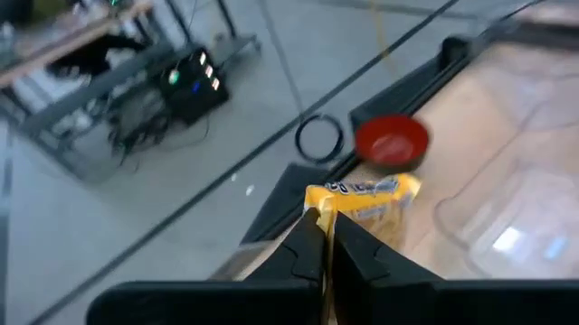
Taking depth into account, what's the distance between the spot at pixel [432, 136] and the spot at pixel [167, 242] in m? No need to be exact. Close to 1.5 meters.
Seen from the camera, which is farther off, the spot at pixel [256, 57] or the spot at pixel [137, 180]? The spot at pixel [256, 57] is further away.
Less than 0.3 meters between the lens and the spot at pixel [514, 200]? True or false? false
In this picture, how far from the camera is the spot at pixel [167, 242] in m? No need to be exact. The camera is 1.6 meters from the spot at pixel [167, 242].
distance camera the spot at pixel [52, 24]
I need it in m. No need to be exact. 2.0 meters, roughly.
